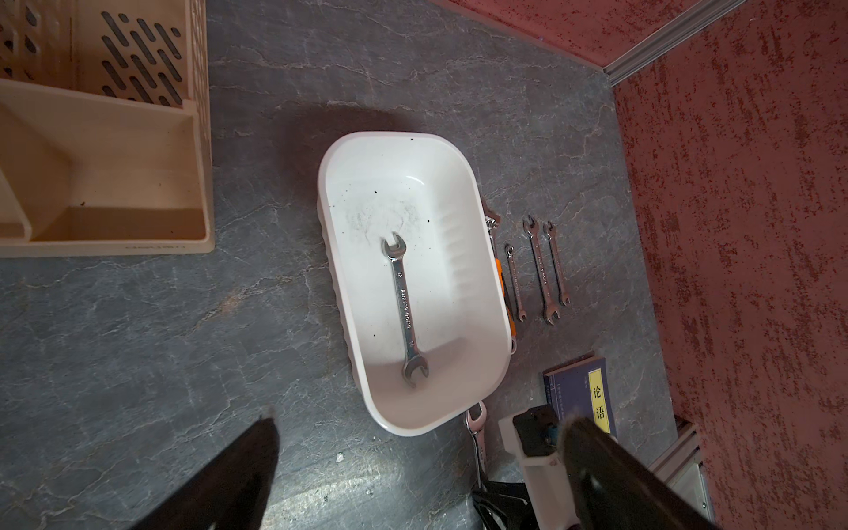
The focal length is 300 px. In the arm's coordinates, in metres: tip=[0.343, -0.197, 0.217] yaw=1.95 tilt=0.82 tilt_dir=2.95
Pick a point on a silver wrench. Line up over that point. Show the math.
Silver wrench: pixel (531, 227)
Where the gripper would land: (306, 362)
Gap right in the picture ~ 0.309 m
Gap up in the picture ~ 0.167 m
Picture right, in the arm's axes = (cos(yaw), sin(yaw)) = (cos(1.95), sin(1.95)) = (-0.370, 0.929)
Picture up, in the arm's axes = (-sin(yaw), cos(yaw)) = (-0.929, -0.370)
Move = gap right * picture right + gap up * picture up = 0.309 * (-0.370, 0.929) + 0.167 * (-0.929, -0.370) = (-0.269, 0.225) m
Target = tip + move = (0.343, -0.197) + (-0.269, 0.225) = (0.074, 0.028) m
Length of the move = sqrt((-0.269)**2 + 0.225**2) = 0.351 m
Lined up to begin with (within 0.02 m)? 0.351 >= 0.02, so no
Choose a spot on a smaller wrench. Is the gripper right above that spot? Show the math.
Smaller wrench: pixel (510, 251)
Where the gripper would land: (306, 362)
Gap right in the picture ~ 0.264 m
Gap up in the picture ~ 0.127 m
Picture right, in the arm's axes = (cos(yaw), sin(yaw)) = (cos(1.95), sin(1.95)) = (-0.370, 0.929)
Picture up, in the arm's axes = (-sin(yaw), cos(yaw)) = (-0.929, -0.370)
Move = gap right * picture right + gap up * picture up = 0.264 * (-0.370, 0.929) + 0.127 * (-0.929, -0.370) = (-0.216, 0.198) m
Target = tip + move = (0.343, -0.197) + (-0.216, 0.198) = (0.127, 0.001) m
Length of the move = sqrt((-0.216)**2 + 0.198**2) = 0.293 m
Lined up (within 0.02 m)? 0.293 >= 0.02, so no
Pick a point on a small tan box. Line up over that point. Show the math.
Small tan box: pixel (107, 151)
Where the gripper would land: (306, 362)
Gap right in the picture ~ -0.141 m
Gap up in the picture ~ 0.137 m
Picture right, in the arm's axes = (cos(yaw), sin(yaw)) = (cos(1.95), sin(1.95)) = (-0.370, 0.929)
Picture up, in the arm's axes = (-sin(yaw), cos(yaw)) = (-0.929, -0.370)
Move = gap right * picture right + gap up * picture up = -0.141 * (-0.370, 0.929) + 0.137 * (-0.929, -0.370) = (-0.075, -0.182) m
Target = tip + move = (0.343, -0.197) + (-0.075, -0.182) = (0.268, -0.379) m
Length of the move = sqrt((-0.075)**2 + (-0.182)**2) = 0.197 m
Lined up to begin with (within 0.02 m)? 0.197 >= 0.02, so no
